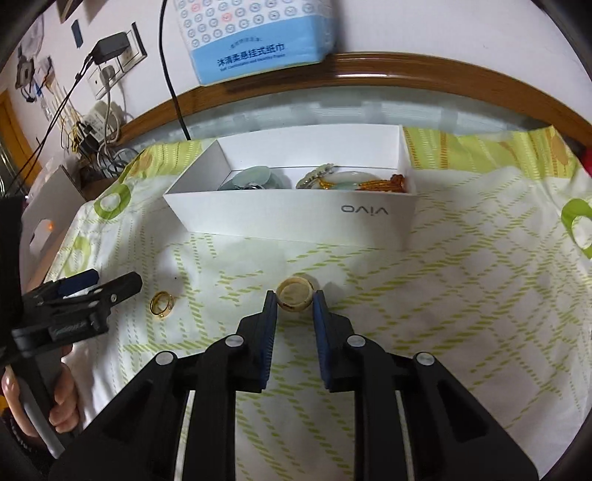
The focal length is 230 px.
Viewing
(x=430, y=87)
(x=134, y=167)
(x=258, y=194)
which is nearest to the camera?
(x=258, y=194)

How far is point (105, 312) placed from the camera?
0.101m

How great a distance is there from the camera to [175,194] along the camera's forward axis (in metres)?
0.158

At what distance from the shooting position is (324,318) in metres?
0.093

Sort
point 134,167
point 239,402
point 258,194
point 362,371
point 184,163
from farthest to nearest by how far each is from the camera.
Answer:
1. point 134,167
2. point 184,163
3. point 258,194
4. point 239,402
5. point 362,371

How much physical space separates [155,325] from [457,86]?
0.347m

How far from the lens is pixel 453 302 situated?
10.3 cm

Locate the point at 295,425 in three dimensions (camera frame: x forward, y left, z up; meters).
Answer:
(0.084, -0.001, -0.089)

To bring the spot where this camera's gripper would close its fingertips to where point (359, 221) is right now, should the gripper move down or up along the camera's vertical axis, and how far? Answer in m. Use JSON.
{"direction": "up", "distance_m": 0.048}

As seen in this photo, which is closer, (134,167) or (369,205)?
(369,205)

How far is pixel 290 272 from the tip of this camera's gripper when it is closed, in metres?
0.023

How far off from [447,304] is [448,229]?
5.8 cm

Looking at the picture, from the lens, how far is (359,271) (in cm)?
13.2

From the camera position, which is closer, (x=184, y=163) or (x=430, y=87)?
(x=430, y=87)

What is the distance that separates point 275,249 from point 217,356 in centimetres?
9.9

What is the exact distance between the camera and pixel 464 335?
3.55 inches

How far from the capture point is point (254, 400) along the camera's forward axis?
0.096m

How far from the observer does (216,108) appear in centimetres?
29.7

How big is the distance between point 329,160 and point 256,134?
0.075 m

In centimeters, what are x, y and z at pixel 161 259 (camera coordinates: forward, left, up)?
(18.0, 11.9, -1.5)

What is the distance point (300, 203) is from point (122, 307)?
0.178 metres

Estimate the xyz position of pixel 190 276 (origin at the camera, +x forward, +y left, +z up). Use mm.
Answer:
(161, 79, -26)

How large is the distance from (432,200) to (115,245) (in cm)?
33.1

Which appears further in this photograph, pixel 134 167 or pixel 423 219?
pixel 134 167

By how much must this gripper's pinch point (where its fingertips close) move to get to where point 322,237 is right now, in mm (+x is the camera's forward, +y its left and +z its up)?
(17, -17, 40)

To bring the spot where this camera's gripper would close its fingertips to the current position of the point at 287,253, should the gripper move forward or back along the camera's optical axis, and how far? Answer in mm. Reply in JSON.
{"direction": "forward", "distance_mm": 24}

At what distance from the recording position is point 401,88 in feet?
0.650
